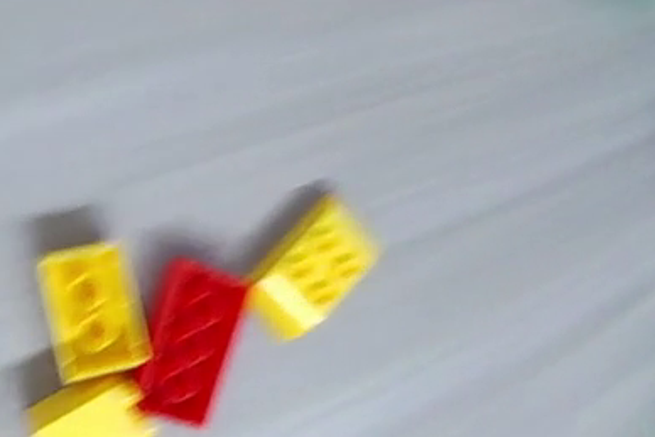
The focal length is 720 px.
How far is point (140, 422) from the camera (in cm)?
25.8
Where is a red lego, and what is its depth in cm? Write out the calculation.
Position in the image: (200, 309)
Endpoints: (169, 417), (210, 269)
Size in the image = √((210 − 169)² + (417 − 269)²) = 154 px
Physical size ≈ 6.2 cm
Distance from the camera = focal length × physical size / size in the image = 720 × 6.2 / 154 = 29.0 cm
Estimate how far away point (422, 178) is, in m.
0.35
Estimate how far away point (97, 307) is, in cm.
26.1
